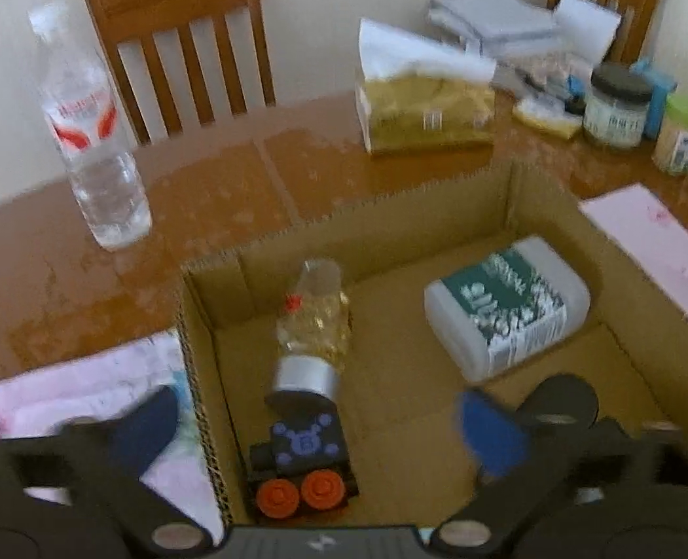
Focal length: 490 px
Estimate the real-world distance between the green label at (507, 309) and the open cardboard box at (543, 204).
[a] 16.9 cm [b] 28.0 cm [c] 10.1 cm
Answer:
c
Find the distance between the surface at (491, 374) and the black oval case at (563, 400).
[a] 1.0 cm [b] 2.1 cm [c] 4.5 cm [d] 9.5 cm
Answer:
c
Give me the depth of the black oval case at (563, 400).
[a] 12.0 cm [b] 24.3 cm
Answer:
b
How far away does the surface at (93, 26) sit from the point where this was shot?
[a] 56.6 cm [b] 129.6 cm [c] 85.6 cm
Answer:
c
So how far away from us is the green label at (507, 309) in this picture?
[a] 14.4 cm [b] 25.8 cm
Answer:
b
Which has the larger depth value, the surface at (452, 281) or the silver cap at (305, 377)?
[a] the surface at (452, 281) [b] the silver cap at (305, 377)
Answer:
a
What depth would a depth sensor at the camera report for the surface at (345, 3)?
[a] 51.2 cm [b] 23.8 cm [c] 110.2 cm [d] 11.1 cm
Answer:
c
